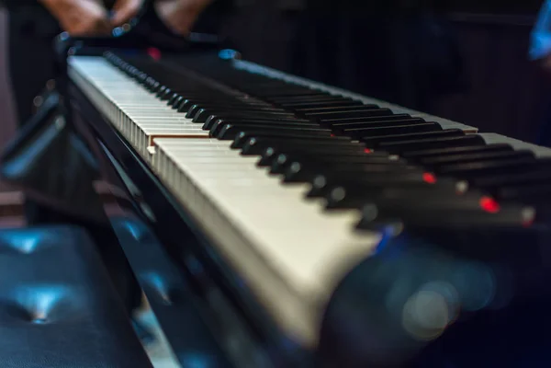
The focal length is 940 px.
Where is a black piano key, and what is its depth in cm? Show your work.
Position in the image: (452, 216)
Edges: (360, 220), (534, 216)
Apparent size = √((534 − 360)² + (220 − 216)²) = 174 px
Actual size ≈ 9.2 cm
Depth = focal length × actual size ÷ apparent size = 940 × 9.2 ÷ 174 = 49.7 cm
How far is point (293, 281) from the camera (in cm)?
43.5
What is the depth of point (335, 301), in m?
0.42
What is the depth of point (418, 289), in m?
0.41
